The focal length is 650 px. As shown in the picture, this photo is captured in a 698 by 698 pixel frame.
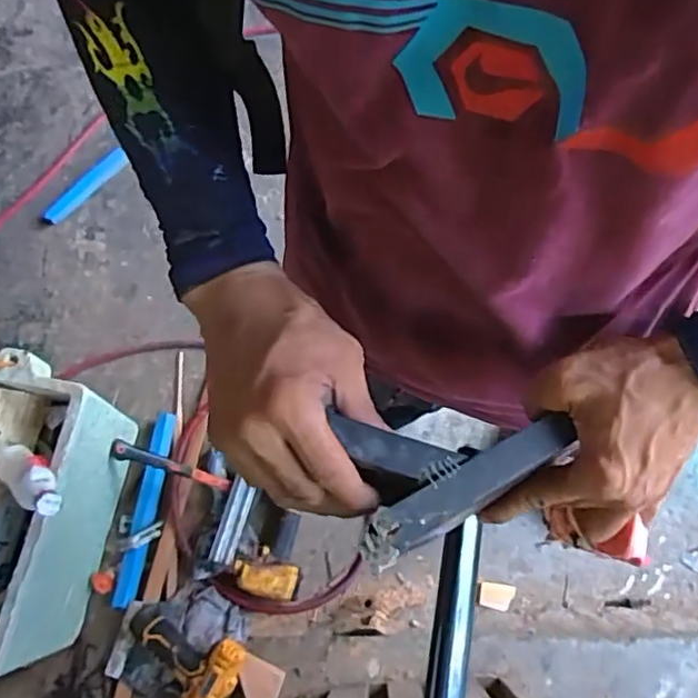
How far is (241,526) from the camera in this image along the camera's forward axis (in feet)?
3.790

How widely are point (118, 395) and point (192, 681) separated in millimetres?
527

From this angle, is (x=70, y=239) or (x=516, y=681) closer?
(x=516, y=681)

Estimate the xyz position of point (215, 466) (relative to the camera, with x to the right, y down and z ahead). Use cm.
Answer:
(-24.1, 21.5, 119.9)

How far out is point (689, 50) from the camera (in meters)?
0.182

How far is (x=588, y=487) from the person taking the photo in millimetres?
356

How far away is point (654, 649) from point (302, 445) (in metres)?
1.039

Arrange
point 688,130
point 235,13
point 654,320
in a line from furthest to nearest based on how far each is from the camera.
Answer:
point 654,320
point 235,13
point 688,130

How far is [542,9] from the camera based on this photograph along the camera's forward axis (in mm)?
203

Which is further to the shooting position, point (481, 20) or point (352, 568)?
point (352, 568)

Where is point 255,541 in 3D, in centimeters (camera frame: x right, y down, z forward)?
(-16.5, 34.7, 117.5)

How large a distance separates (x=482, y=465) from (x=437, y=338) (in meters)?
0.121

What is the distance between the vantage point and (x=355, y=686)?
1.048 m

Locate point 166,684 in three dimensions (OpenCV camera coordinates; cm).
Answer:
(-30.4, 56.3, 110.6)

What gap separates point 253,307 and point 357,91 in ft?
0.450

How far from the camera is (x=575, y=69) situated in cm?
21.4

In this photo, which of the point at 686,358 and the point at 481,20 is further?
the point at 686,358

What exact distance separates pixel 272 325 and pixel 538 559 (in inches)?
41.05

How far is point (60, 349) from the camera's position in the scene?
128.2 centimetres

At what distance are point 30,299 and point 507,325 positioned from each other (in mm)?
1182

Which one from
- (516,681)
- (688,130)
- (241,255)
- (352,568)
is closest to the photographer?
(688,130)

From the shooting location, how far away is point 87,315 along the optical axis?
1.311 m

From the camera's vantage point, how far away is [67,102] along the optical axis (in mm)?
1435
